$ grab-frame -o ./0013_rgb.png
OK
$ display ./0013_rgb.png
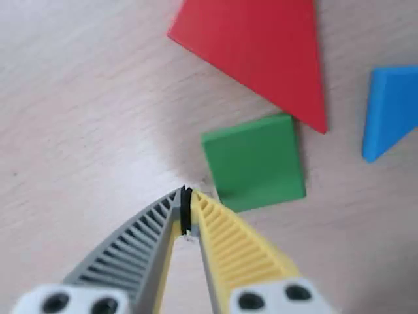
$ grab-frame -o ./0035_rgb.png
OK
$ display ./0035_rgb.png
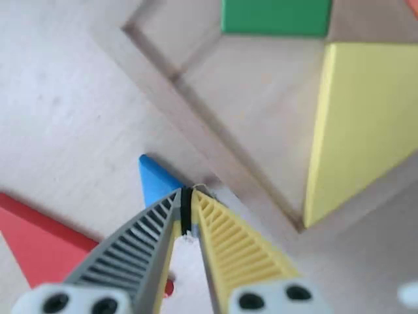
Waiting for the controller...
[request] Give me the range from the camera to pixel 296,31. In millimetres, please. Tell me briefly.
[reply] I'd estimate 98 millimeters.
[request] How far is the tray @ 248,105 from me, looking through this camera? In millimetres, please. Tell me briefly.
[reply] The depth is 113 millimeters.
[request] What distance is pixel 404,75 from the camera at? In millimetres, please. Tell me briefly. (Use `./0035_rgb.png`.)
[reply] Maybe 100 millimeters.
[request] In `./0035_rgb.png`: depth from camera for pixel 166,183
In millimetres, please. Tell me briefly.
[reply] Somewhere near 120 millimeters.
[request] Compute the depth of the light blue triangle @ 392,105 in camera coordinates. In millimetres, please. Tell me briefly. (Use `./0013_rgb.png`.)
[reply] 109 millimeters from the camera.
